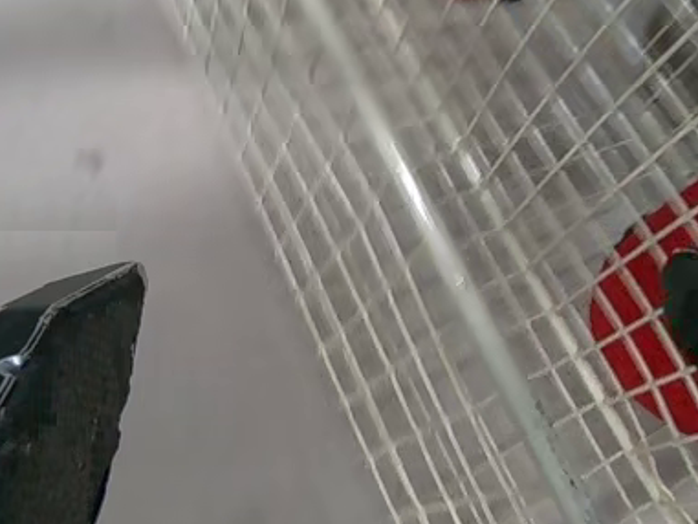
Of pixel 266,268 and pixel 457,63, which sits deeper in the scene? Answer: pixel 457,63
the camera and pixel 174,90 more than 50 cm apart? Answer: No
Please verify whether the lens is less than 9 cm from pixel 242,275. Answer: No
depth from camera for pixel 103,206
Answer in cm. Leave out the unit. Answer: 19.8
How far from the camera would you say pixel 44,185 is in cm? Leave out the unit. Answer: 19.6
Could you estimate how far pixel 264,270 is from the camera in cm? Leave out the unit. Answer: 20.2
